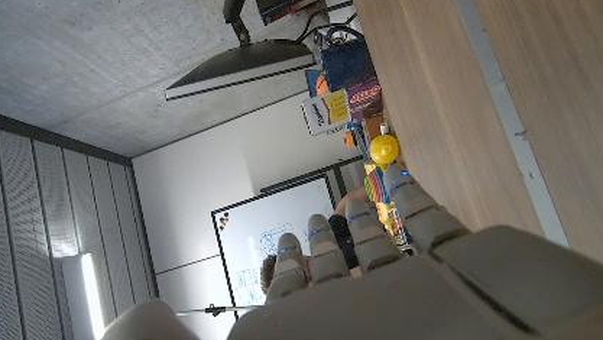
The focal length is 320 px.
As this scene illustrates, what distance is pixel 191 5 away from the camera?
1272mm

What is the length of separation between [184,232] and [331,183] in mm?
1118

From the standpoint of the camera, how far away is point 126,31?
1.266m

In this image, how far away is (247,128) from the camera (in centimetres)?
235.6

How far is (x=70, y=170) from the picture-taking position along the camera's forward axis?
1752mm

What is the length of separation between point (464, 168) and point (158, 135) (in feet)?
7.414

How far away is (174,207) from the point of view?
228.7 centimetres

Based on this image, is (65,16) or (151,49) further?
(151,49)

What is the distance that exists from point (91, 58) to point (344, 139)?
1.471 m

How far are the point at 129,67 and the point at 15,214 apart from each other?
835 millimetres

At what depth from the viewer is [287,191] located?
1.953 m

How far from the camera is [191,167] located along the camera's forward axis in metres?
2.336

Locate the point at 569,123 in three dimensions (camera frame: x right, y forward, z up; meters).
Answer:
(0.125, 0.172, 0.019)

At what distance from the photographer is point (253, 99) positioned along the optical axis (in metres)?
2.220

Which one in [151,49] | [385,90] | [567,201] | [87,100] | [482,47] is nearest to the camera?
[567,201]

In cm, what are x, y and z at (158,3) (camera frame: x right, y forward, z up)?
(-54.8, 120.5, 57.7)

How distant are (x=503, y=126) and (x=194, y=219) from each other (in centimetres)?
226.0

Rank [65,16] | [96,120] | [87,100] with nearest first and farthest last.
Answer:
[65,16] < [87,100] < [96,120]

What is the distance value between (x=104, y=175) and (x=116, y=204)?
7.67 inches

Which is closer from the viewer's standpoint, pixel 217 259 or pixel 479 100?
pixel 479 100

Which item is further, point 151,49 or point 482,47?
point 151,49

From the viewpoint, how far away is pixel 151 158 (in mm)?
2380

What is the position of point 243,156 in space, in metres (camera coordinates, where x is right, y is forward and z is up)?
(-0.434, 2.317, 0.083)
